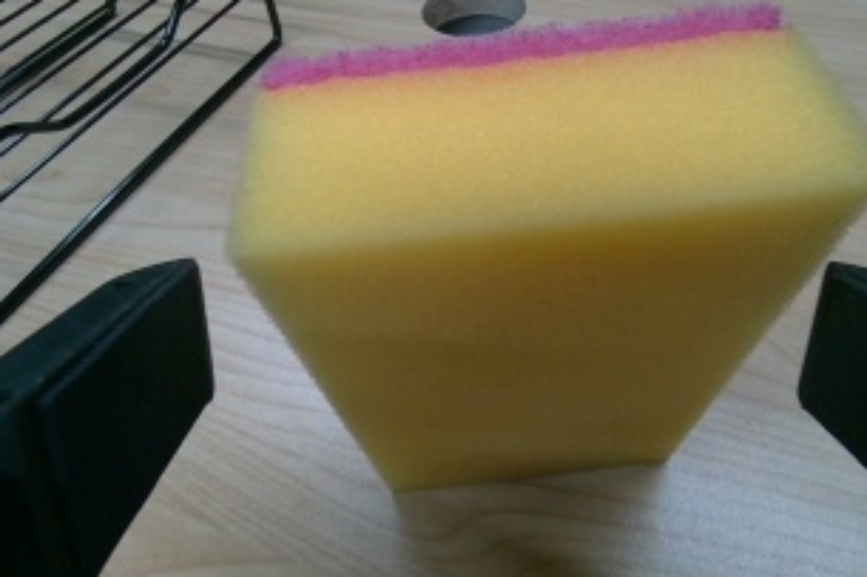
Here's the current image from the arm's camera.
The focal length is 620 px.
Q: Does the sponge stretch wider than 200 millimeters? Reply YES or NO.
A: NO
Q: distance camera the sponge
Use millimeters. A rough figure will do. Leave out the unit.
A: 64
